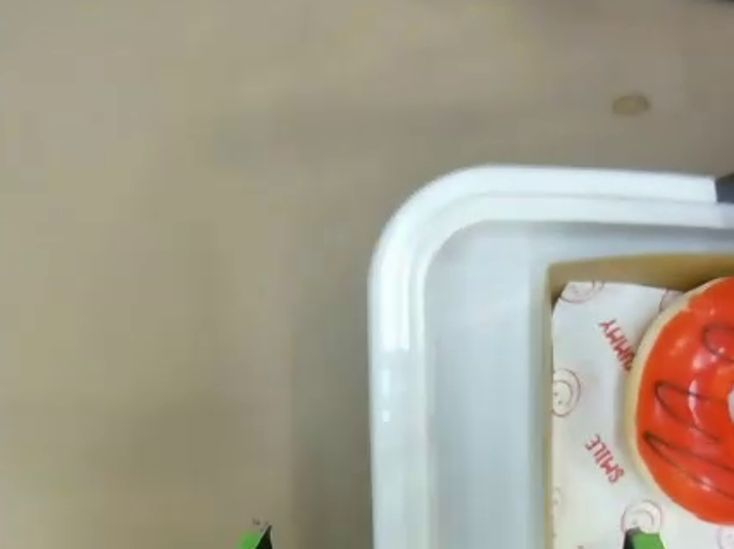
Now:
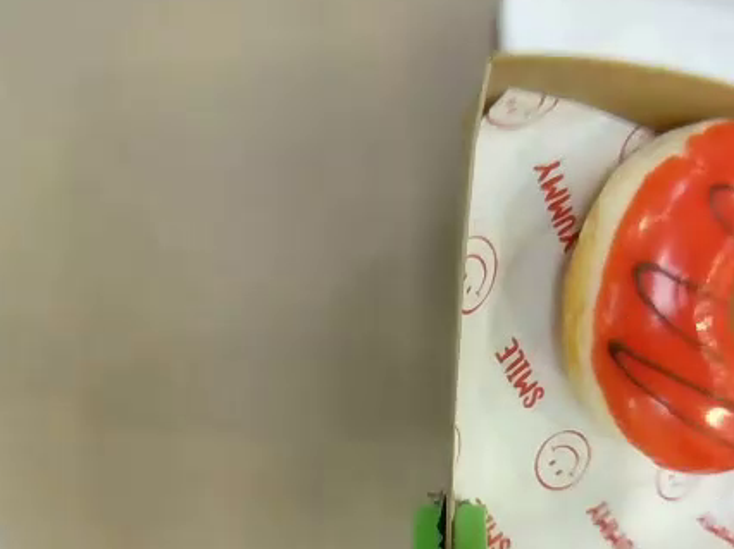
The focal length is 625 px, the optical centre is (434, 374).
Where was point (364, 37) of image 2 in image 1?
[240, 302]
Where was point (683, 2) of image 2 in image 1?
[571, 240]
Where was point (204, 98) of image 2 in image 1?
[99, 360]
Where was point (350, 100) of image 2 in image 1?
[229, 369]
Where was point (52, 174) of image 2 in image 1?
out of view
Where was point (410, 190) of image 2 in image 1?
[288, 460]
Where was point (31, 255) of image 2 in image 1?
out of view
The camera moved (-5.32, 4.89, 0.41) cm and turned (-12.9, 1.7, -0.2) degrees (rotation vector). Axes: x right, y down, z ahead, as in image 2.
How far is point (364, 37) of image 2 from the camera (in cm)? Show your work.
In image 1: (240, 302)
Lens distortion: too large to triangulate
Depth ≈ 21.0 cm
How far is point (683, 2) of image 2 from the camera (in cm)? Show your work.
In image 1: (571, 240)
Lens distortion: too large to triangulate
Depth ≈ 20.1 cm
